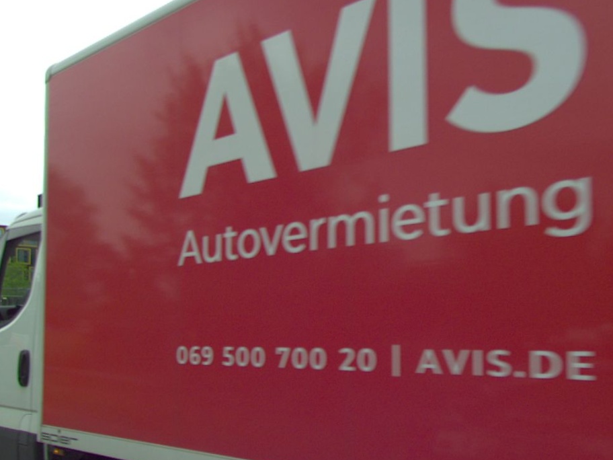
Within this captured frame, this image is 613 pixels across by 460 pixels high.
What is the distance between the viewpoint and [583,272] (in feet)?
6.18

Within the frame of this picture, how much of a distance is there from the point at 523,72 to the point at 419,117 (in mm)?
355

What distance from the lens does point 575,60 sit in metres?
1.97

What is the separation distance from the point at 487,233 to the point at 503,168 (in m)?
0.19

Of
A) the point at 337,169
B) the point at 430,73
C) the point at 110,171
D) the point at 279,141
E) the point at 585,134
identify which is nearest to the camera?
the point at 585,134

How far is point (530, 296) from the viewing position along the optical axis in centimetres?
196

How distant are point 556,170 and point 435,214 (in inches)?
15.8

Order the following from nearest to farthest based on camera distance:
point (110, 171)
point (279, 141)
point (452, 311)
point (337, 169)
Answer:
point (452, 311)
point (337, 169)
point (279, 141)
point (110, 171)

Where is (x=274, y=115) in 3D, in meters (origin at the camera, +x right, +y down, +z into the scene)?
(-0.13, -0.44, 2.77)

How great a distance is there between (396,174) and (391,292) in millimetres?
396

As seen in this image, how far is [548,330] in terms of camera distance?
1.92m

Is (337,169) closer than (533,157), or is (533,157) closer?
(533,157)

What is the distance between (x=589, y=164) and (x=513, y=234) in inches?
11.0

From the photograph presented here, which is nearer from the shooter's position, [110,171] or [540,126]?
[540,126]

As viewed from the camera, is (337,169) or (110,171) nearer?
(337,169)

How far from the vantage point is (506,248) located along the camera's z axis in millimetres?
2031

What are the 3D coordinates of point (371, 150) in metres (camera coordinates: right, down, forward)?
(0.23, -0.27, 2.43)

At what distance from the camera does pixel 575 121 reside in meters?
1.96

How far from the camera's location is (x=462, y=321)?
6.89 feet

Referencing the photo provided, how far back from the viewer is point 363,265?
94.6 inches

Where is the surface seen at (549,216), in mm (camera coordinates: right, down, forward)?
(700, -31, 1973)

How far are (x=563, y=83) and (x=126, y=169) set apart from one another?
2.36m

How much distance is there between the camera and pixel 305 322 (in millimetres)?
2464
